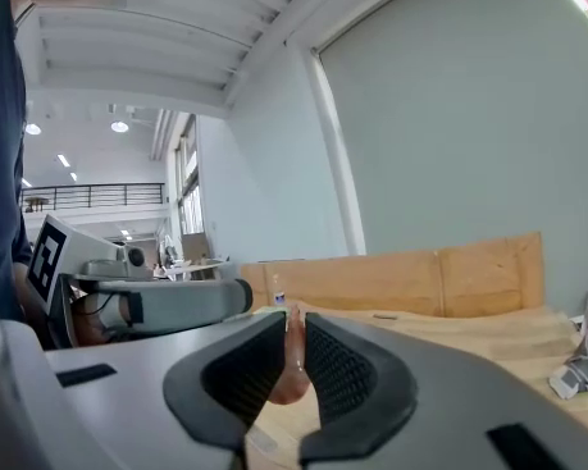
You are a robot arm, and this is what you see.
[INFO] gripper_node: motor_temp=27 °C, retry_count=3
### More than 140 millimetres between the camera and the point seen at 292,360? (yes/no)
No

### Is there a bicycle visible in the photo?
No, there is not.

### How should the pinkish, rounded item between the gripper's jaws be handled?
Keep a gentle, steady grip on it so that it is neither crushed nor dropped.

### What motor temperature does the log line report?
27 °C

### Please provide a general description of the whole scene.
The photo shows a bright indoor space with pale walls, a high white ceiling and a railed upper level in the background. In the foreground, dark gripper jaws are positioned around a pinkish item, with a tan surface beyond them. Another device bearing a black-and-white square marker is visible on the left.

